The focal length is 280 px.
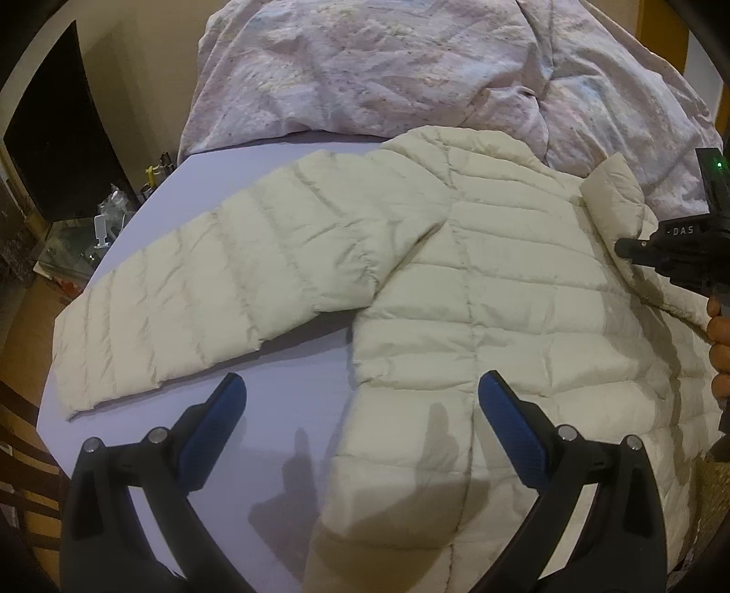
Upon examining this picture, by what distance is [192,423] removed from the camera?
6.9 cm

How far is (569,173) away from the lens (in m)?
0.303

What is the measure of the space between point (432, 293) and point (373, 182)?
0.118 meters

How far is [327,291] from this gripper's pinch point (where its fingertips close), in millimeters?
54

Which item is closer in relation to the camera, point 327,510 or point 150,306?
point 327,510

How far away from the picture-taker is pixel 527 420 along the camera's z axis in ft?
0.234

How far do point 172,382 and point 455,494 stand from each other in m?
0.197

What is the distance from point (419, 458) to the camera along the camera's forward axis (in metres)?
0.121

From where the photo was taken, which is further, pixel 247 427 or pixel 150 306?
pixel 150 306

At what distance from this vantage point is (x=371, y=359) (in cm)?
16.1

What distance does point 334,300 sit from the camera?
16.2 cm

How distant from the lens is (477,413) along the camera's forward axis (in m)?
0.133

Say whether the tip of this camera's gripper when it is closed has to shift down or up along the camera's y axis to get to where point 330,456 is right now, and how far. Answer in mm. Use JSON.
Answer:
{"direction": "down", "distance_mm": 59}

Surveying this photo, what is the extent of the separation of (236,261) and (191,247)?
0.198 ft

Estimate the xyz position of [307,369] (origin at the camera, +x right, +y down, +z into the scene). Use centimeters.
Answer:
(-3.7, 4.7, 17.6)

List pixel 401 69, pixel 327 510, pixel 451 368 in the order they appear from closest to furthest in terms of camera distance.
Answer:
pixel 327 510 → pixel 451 368 → pixel 401 69

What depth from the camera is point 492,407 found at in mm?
94

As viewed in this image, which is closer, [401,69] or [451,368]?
[451,368]

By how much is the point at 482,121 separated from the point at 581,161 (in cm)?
16.8

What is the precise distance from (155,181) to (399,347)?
0.872 meters

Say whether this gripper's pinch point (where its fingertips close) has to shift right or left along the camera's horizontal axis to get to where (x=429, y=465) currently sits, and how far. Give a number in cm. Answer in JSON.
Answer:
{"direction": "right", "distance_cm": 3.3}

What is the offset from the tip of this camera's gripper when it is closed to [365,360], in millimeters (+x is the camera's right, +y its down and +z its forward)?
(1, 3, 32)

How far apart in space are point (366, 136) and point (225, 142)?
0.217 metres

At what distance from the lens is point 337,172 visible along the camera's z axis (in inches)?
9.27

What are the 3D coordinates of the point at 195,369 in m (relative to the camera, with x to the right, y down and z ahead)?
(-0.112, 0.049, 0.159)

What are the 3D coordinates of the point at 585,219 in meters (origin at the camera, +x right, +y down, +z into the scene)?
(0.251, -0.088, 0.235)

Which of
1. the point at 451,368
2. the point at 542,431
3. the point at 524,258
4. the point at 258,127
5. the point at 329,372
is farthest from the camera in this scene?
the point at 258,127
